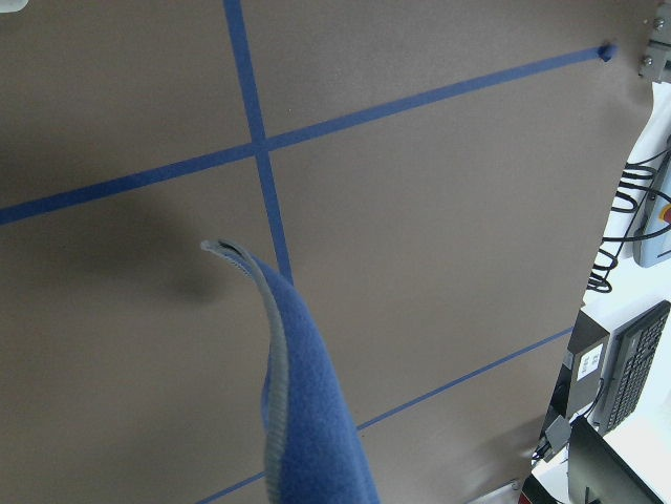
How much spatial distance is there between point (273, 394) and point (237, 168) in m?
0.185

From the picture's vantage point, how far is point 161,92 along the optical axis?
11.58 inches

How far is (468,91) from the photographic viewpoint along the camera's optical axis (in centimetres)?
39.2

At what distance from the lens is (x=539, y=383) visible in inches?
29.89

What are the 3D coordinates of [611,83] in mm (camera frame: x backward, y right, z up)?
(-459, 260, 162)

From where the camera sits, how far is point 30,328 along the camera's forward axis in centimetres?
34.0

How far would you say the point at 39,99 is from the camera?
26.8cm

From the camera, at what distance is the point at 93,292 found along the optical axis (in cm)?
34.6

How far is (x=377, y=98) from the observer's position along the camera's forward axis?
360mm

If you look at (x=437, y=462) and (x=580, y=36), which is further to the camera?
(x=437, y=462)

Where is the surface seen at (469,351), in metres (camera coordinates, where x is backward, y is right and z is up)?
(-0.612, 0.167, -0.121)

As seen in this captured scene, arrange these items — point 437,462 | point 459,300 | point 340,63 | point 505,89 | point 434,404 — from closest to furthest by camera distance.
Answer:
point 340,63
point 505,89
point 459,300
point 434,404
point 437,462

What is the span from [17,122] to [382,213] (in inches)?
10.59

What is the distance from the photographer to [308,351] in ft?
0.707

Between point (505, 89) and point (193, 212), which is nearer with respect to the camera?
point (193, 212)

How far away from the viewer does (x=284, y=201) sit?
374 millimetres

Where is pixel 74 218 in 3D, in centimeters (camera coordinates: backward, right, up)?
(-31.2, -16.7, 2.3)

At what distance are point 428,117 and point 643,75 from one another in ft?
0.780

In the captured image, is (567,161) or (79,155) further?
(567,161)

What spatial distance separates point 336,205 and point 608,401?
110.9 cm

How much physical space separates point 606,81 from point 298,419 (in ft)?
1.433

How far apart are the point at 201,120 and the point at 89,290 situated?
14.5 centimetres

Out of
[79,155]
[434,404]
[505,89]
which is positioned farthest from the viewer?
[434,404]
